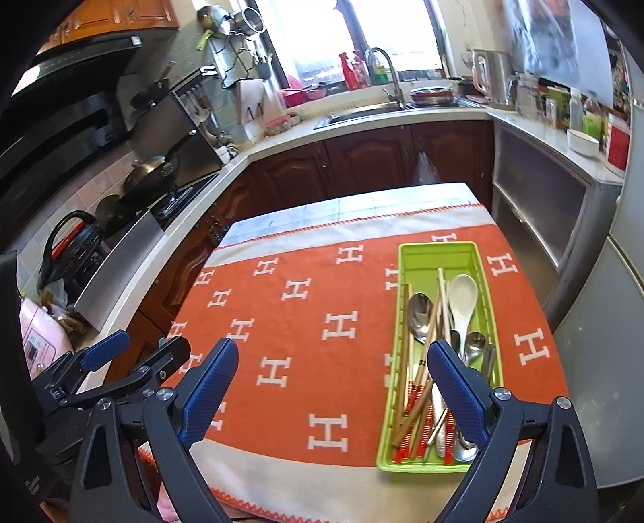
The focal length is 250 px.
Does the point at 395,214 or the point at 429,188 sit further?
the point at 429,188

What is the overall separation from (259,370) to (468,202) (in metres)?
0.530

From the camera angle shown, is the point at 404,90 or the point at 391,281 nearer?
the point at 391,281

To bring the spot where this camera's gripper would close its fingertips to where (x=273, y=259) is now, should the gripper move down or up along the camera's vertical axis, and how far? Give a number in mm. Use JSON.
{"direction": "up", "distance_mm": 73}

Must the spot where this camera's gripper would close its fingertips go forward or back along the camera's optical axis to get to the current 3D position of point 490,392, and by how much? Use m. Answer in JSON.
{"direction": "back", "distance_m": 0.057}

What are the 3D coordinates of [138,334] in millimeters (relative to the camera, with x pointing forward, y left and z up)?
(441, 464, -137)

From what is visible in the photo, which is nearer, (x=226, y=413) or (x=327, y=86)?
(x=226, y=413)

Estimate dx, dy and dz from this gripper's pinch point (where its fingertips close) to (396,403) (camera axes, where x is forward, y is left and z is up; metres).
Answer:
(0.094, -0.064, -0.093)

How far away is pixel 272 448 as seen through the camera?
24.0 centimetres

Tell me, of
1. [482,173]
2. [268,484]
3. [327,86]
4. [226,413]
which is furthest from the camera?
[327,86]

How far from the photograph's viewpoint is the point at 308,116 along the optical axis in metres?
1.276

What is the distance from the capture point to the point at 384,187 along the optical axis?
104.6 centimetres

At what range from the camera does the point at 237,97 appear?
88.9 centimetres

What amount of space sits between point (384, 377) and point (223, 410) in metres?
0.230

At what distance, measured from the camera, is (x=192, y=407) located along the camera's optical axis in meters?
0.066

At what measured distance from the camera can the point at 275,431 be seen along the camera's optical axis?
257mm

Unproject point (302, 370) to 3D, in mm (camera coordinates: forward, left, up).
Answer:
(311, 40, -125)

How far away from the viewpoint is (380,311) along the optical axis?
343 millimetres

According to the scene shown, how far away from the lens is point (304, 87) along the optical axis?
48.00 inches

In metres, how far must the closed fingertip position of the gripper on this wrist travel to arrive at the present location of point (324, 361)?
0.199

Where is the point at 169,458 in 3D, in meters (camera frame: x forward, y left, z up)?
(0.043, 0.045, -0.050)

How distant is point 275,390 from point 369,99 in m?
1.515

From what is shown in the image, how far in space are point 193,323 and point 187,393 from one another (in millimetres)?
432

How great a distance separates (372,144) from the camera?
0.911 meters

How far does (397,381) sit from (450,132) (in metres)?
1.005

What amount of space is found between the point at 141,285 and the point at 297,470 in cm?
52.0

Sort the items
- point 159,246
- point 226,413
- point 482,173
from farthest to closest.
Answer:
point 482,173
point 159,246
point 226,413
